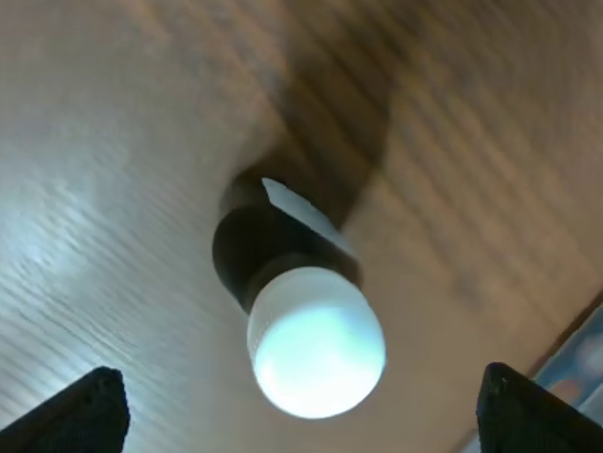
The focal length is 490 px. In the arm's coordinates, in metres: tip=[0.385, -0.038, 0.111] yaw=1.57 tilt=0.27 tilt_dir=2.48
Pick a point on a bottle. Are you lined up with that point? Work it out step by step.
Bottle: pixel (284, 261)
Spot straight below the gripper: (276, 357)
Error right in the picture ≈ 0.006 m
Error up in the picture ≈ 0.013 m
Picture right, in the arm's axes = (cos(yaw), sin(yaw)) = (cos(1.57), sin(1.57)) = (0.001, 1.000)
Picture up, in the arm's axes = (-sin(yaw), cos(yaw)) = (-1.000, 0.001)
Move = error right · picture right + error up · picture up = 0.006 · (0.001, 1.000) + 0.013 · (-1.000, 0.001) = (-0.013, 0.006) m
New position = tip + move = (0.385, -0.038) + (-0.013, 0.006) = (0.372, -0.032) m
Length of the move = √((-0.013)² + 0.006²) = 0.014 m
Lined up (within 0.02 m)? 0.014 < 0.02, so yes
